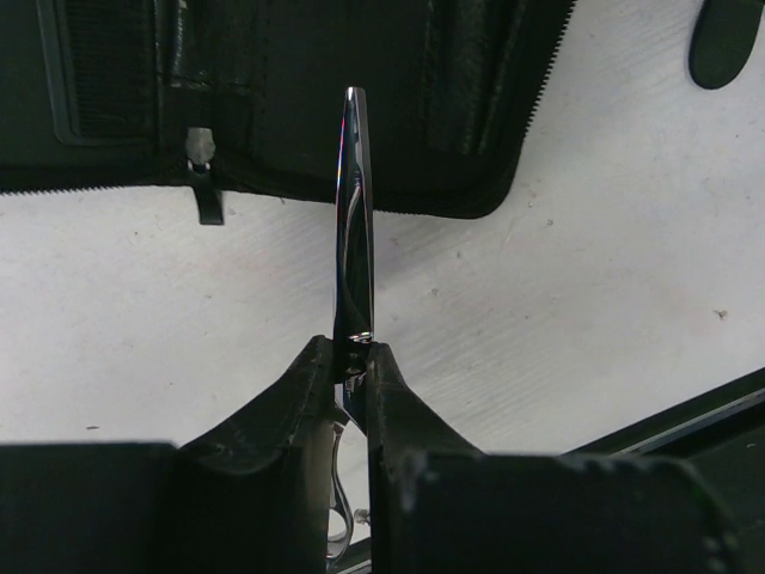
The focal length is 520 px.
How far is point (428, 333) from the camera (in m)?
0.216
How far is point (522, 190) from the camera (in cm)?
19.3
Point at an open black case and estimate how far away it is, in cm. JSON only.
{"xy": [226, 97], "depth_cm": 16.7}
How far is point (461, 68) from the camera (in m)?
0.170
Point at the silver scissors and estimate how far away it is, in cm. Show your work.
Position in the image: (353, 239)
Opposite edges: (334, 327), (372, 328)
Apparent span = sqrt((372 - 334)^2 + (328 - 327)^2) = 38 px
Real span: about 1.0 cm
Depth = focal length * real span / apparent span = 520 * 1.0 / 38 = 13.7 cm
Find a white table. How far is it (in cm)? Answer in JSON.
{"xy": [643, 264], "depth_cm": 20.8}
